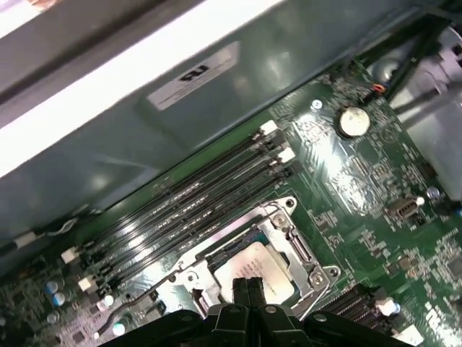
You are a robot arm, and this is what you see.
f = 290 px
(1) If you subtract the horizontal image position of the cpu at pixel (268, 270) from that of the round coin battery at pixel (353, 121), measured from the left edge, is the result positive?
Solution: yes
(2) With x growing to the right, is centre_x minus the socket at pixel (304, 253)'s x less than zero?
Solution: yes
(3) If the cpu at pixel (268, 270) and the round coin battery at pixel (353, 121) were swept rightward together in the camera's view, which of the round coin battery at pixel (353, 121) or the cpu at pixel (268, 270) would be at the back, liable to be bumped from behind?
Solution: the cpu
